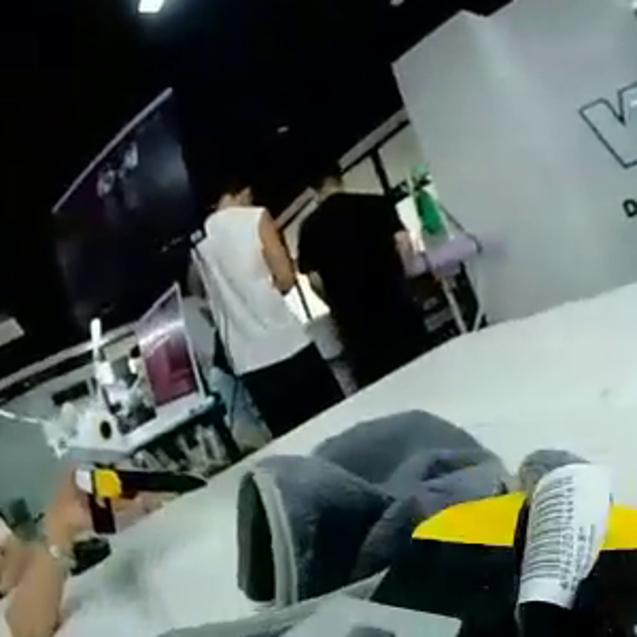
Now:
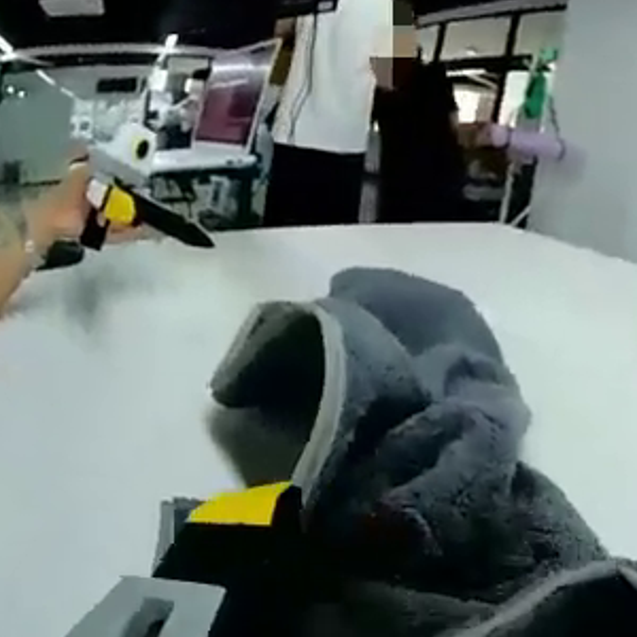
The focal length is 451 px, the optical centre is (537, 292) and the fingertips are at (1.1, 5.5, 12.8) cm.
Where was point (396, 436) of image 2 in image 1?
[367, 546]
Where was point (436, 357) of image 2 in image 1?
[406, 471]
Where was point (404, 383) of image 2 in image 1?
[356, 496]
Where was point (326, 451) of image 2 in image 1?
[295, 580]
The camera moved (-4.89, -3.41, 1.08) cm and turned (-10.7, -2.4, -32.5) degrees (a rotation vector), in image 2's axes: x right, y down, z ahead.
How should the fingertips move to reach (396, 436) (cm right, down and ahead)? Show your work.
In image 1: (367, 546)
Lens distortion: too large to triangulate
Depth by eye ~ 17.2 cm
Right of the camera ~ -5.8 cm
Down from the camera ~ 5.9 cm
Offset = (right, down, depth) - fingertips = (-5.8, 5.9, 17.2) - (1.1, 5.5, 12.8) = (-6.9, 0.4, 4.4) cm
Between the fingers? no
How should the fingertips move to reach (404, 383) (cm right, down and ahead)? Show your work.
In image 1: (356, 496)
Lens distortion: too large to triangulate
Depth by eye ~ 18.6 cm
Right of the camera ~ -5.8 cm
Down from the camera ~ 3.9 cm
Offset = (right, down, depth) - fingertips = (-5.8, 3.9, 18.6) - (1.1, 5.5, 12.8) = (-6.9, -1.6, 5.8) cm
Between the fingers? no
